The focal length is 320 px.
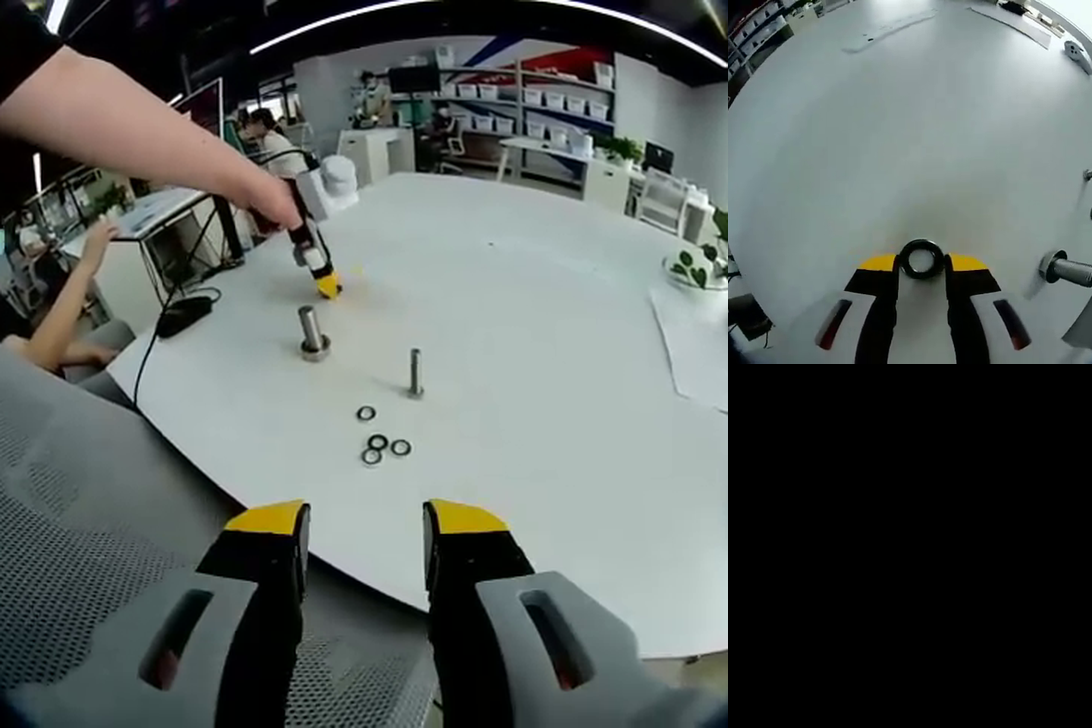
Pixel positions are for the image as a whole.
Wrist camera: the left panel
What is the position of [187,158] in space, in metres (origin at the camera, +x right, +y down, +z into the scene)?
(-0.176, -0.209, 0.236)

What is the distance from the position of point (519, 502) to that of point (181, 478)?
13.20 inches

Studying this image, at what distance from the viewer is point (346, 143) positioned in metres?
3.382

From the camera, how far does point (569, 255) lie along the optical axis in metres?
0.511

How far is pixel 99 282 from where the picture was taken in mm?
1238

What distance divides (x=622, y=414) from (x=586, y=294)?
23.9 cm

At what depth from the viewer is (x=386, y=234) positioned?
62.9cm

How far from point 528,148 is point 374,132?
2108 mm

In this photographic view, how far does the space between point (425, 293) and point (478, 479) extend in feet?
0.945

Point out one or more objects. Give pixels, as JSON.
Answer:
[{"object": "grey chair", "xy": [27, 562]}]

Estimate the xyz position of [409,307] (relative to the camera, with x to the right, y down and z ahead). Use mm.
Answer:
(62, -79, 436)

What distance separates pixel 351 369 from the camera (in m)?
0.364

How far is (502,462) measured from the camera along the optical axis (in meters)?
0.260

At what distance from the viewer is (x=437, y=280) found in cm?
47.9

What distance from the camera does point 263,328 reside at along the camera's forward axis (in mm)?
442

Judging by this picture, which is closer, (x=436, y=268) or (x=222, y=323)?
(x=222, y=323)

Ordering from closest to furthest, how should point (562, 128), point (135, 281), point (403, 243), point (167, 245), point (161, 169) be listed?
point (161, 169) → point (403, 243) → point (135, 281) → point (167, 245) → point (562, 128)

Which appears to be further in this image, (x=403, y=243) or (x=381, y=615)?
(x=403, y=243)
